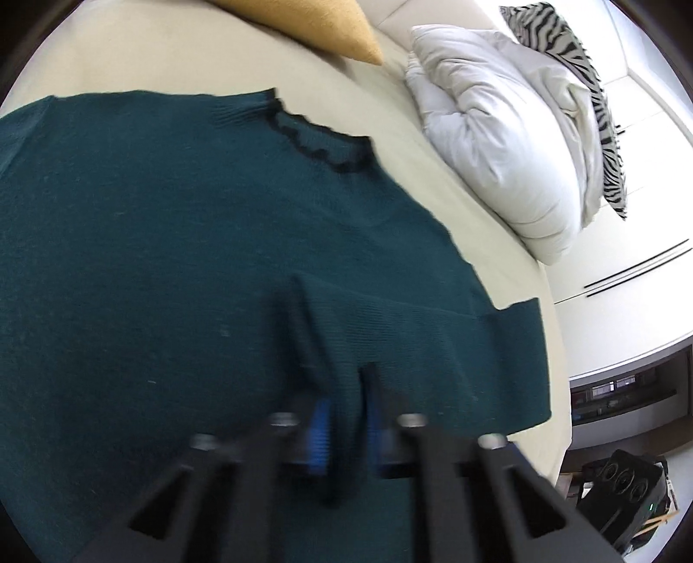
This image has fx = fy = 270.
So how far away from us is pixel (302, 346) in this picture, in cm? 11.5 centimeters from the camera.
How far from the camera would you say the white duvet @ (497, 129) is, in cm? Roughly 29.9 centimeters from the viewpoint.
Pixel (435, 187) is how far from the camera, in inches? 11.7 inches.
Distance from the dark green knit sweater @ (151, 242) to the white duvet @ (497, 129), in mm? About 444 millimeters apart.
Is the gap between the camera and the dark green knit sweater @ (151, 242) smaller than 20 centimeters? Yes.
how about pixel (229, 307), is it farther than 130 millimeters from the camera No.
